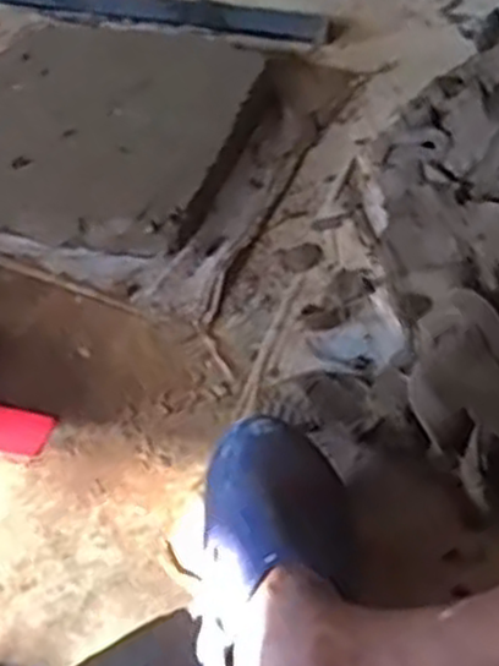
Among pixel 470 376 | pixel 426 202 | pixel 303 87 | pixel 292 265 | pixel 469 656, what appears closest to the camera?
pixel 469 656

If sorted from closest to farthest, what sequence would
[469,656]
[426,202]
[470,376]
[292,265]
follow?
1. [469,656]
2. [470,376]
3. [426,202]
4. [292,265]

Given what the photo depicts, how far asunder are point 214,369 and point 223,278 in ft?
0.351

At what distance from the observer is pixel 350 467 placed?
71.7 centimetres

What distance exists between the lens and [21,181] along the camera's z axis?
940 millimetres

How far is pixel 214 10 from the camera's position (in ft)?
3.765

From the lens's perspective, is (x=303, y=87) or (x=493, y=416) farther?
(x=303, y=87)

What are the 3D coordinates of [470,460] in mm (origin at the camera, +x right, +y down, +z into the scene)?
(163, 94, 671)

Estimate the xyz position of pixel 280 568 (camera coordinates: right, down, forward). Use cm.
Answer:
(1.9, 14.6, 56.9)

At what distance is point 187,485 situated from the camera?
728mm

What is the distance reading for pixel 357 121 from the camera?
100.8 centimetres

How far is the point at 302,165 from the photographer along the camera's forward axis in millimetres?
978

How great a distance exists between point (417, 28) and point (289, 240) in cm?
40.2

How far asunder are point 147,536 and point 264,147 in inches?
18.37

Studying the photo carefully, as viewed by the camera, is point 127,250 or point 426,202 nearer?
point 426,202

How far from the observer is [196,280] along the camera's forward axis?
86.7 cm

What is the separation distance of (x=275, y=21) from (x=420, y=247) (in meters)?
0.538

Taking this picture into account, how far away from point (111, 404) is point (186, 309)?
11.9 centimetres

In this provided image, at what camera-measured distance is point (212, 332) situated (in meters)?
0.831

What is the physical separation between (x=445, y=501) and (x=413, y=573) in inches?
2.28

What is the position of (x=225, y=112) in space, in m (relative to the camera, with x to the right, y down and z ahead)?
(-0.026, -0.238, 0.963)

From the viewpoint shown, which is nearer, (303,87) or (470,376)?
(470,376)

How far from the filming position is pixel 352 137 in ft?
3.252
